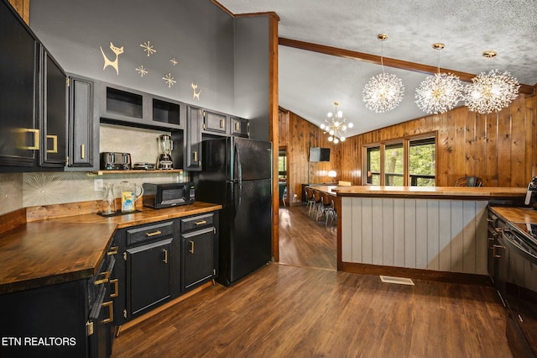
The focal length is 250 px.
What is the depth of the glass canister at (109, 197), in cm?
233.0
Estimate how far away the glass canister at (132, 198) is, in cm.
241.0
